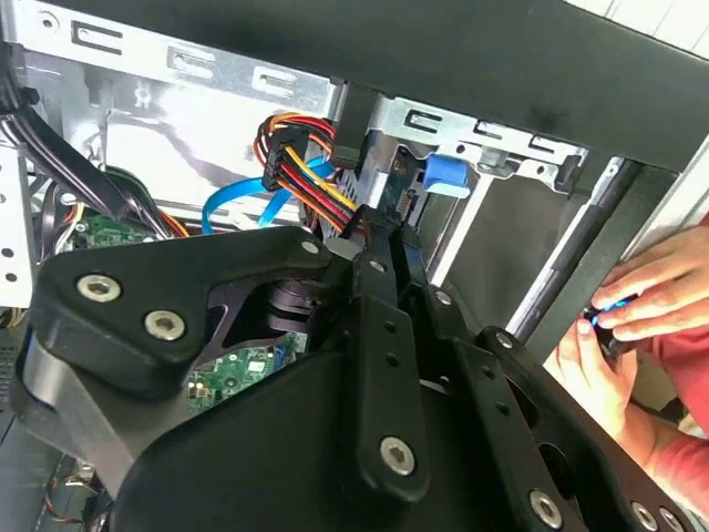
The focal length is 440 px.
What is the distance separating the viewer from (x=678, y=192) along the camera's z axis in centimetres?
40.7

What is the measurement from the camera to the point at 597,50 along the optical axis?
0.130m

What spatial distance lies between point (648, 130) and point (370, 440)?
0.149m

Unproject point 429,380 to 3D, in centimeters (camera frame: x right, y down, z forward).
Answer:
(1.9, 2.9, 10.8)

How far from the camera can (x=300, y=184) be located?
16.5 cm

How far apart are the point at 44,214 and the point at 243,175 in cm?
12.9

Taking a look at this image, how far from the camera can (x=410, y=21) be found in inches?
4.56

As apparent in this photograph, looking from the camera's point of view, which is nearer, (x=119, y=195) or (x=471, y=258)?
(x=119, y=195)

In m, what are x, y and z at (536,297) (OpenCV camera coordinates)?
(0.082, 0.016, 0.196)

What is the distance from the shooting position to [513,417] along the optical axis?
86mm

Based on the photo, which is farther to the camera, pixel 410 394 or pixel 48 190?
pixel 48 190

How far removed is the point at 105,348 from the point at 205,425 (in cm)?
1.9

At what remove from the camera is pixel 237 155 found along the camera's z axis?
306 millimetres

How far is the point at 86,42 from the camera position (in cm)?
10.9

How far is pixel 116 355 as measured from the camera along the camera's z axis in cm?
6.6

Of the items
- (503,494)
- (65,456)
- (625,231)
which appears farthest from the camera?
(65,456)

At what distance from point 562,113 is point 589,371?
15.64 inches

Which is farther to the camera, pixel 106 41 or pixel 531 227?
pixel 531 227

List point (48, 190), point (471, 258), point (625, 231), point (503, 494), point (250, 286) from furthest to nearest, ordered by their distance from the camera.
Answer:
point (471, 258), point (48, 190), point (625, 231), point (250, 286), point (503, 494)

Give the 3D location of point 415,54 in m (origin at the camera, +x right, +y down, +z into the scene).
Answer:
(0.017, -0.058, 0.121)

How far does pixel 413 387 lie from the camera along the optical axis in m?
0.080

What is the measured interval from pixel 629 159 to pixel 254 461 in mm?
162

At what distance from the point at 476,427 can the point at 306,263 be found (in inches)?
2.19
